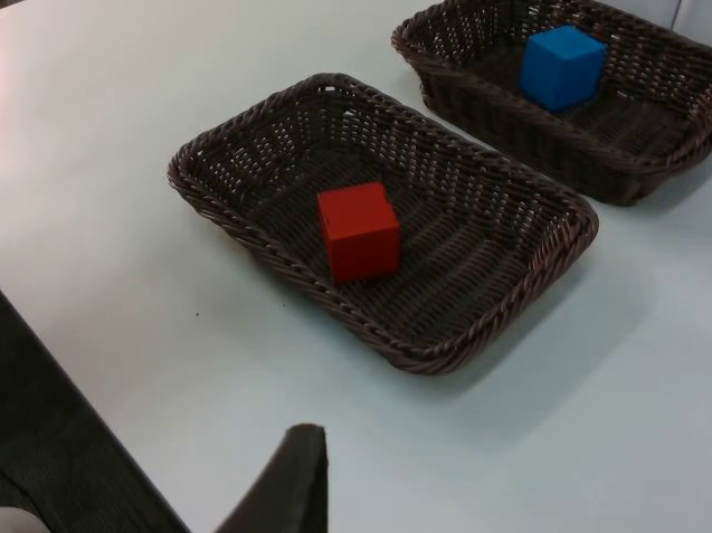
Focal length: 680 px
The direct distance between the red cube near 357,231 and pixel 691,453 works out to 253 millimetres.
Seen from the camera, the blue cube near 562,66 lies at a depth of 601 millimetres.
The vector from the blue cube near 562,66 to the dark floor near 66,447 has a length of 1108 millimetres.
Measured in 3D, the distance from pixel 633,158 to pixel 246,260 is 302 millimetres.
